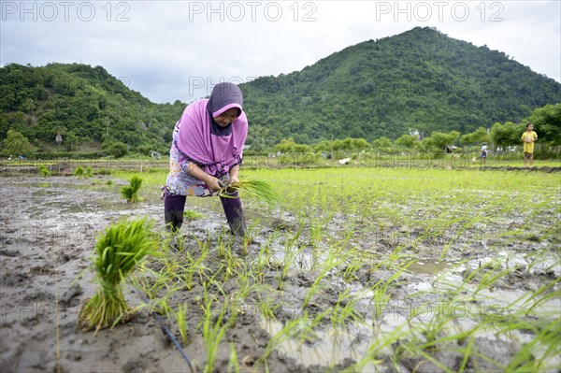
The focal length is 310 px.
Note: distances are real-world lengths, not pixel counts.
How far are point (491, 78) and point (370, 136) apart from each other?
36115 mm

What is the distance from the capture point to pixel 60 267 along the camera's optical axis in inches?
88.0

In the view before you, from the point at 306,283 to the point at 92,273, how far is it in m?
1.49

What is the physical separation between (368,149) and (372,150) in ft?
12.9

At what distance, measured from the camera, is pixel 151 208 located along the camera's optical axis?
5.17 m

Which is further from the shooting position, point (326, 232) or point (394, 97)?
point (394, 97)

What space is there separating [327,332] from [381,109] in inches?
2715

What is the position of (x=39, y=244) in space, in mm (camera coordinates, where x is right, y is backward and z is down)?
(-2159, -2816, 520)

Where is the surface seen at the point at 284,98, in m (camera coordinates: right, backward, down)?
(0.97, -72.56, -20.31)

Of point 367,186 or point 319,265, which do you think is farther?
point 367,186

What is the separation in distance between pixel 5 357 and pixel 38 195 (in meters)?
7.11

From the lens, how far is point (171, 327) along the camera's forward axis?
4.86 ft

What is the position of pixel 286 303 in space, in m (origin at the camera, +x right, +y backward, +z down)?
(0.03, -1.78, 0.66)

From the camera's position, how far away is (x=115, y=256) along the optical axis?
4.89ft

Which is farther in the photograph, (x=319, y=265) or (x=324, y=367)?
(x=319, y=265)

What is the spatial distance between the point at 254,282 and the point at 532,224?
10.8 ft

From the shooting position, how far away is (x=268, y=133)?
57906 millimetres

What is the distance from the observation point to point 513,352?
1.32m

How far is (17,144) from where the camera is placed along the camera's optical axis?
3494 cm

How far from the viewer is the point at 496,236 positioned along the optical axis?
309 cm

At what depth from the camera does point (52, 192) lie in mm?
7566

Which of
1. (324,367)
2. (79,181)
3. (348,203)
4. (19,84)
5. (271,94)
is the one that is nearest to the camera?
(324,367)

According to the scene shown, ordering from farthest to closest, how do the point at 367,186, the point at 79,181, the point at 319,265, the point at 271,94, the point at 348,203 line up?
the point at 271,94 > the point at 79,181 > the point at 367,186 > the point at 348,203 > the point at 319,265
